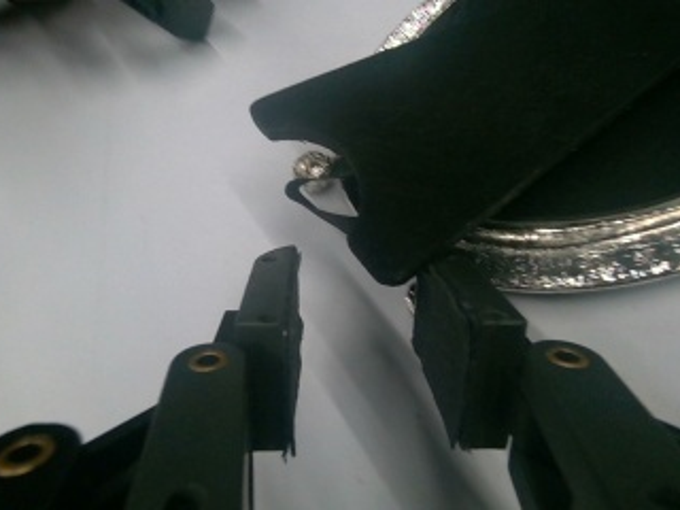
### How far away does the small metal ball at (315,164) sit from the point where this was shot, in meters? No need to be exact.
0.12m

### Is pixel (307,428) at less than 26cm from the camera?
yes

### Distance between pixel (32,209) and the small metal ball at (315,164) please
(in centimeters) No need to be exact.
13cm

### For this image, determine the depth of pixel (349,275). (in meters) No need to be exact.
0.13m

